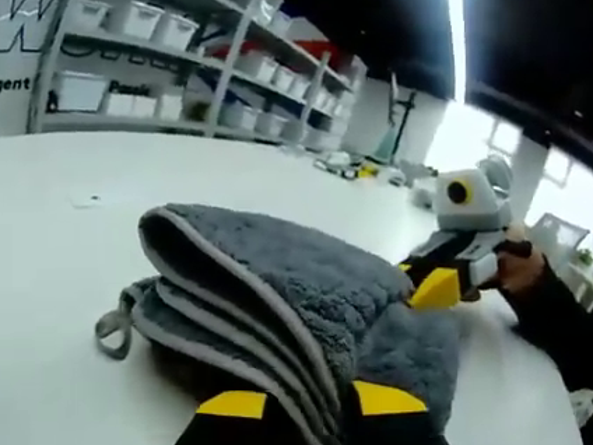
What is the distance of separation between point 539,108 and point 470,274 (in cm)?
593.0

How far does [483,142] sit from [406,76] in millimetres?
2024

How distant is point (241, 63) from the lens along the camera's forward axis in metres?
2.783

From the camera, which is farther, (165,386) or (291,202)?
(291,202)

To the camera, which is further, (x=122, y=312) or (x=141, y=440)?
(x=122, y=312)

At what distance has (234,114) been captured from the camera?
3002 millimetres

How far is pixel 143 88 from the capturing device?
2317 millimetres

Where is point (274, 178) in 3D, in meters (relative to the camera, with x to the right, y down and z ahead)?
(-0.053, -0.109, 0.726)

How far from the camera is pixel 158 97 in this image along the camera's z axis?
2.236 meters

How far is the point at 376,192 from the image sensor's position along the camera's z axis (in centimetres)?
110.0

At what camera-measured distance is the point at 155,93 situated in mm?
2437

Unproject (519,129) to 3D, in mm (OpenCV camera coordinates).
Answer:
(4501, -2063, 4600)

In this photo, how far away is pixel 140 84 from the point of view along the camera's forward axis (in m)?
2.264

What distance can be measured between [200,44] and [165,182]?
2.867m

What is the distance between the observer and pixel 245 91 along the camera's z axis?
3527mm

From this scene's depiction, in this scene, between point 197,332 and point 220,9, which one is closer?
point 197,332

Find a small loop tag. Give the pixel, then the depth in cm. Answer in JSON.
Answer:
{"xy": [111, 333], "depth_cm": 14.1}

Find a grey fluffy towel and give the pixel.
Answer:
(274,290)

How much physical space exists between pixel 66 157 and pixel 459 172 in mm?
635
